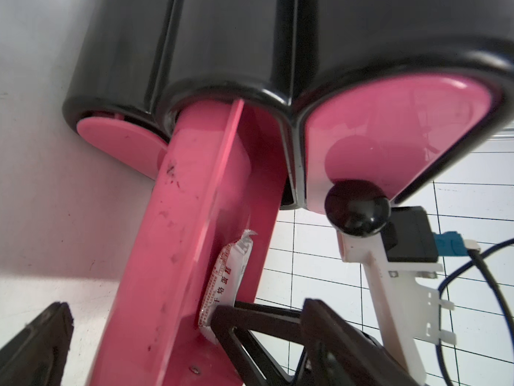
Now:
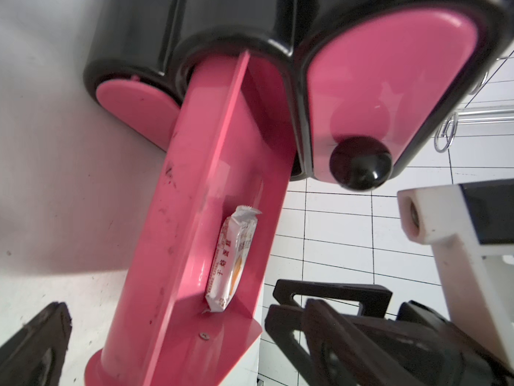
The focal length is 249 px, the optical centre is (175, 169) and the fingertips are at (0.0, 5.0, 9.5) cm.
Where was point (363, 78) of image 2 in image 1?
[364, 130]
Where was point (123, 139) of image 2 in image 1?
[107, 172]
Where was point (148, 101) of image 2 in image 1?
[134, 138]
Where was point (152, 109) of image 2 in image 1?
[139, 146]
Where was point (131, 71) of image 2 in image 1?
[114, 110]
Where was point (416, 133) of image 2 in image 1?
[417, 178]
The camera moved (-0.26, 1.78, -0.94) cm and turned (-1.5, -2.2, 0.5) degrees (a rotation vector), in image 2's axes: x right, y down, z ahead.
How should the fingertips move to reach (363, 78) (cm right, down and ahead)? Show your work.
Same point in image 1: (364, 130)
Lens distortion: small
Without the rotation = (364, 130) rotated by (1.5, 2.2, -0.5) degrees = (380, 120)
Disparity in y = 120 − 78 = 42 px
Pixels from centre = 120 − 169 = -49 px
Depth = (focal length × move down − pixels from centre × move ahead) / disparity = (249 × 1.78 − (-49) × (-0.94)) / 42 = (443.22 − 46.06) / 42 = 397.16 / 42 = 9.5 cm
Right of the camera ≈ 7.1 cm
Down from the camera ≈ -3.3 cm
Offset = (right, down, depth) − fingertips = (7.1, -3.3, 9.5) − (0.0, 5.0, 9.5) = (7.1, -8.3, 0.0) cm
Would closing now pinch that exact spot? no
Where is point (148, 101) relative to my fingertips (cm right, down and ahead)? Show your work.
Same point in image 1: (134, 138)
Lens distortion: small, but non-square pixels can throw off triangulation
Depth ≈ 13.9 cm
Right of the camera ≈ -1.5 cm
Down from the camera ≈ -3.6 cm
Offset = (right, down, depth) − fingertips = (-1.5, -3.6, 13.9) − (0.0, 5.0, 9.5) = (-1.5, -8.6, 4.4) cm
Would closing now pinch that exact spot? no
